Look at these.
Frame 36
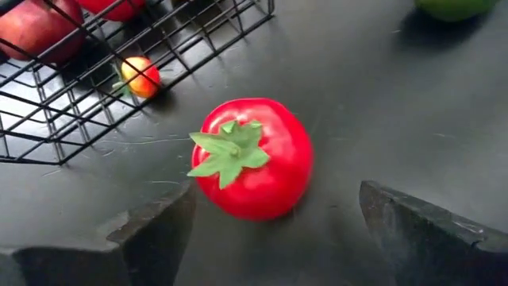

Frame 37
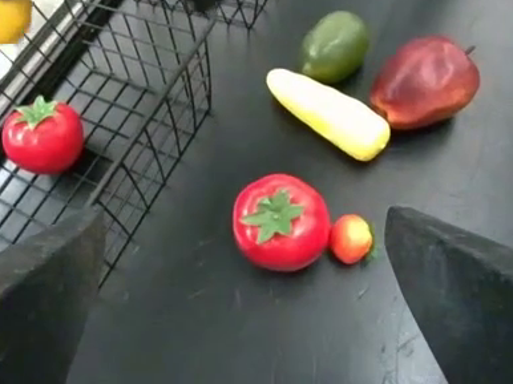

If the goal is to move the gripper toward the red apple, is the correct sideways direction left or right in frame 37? right
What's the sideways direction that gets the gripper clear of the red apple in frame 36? right
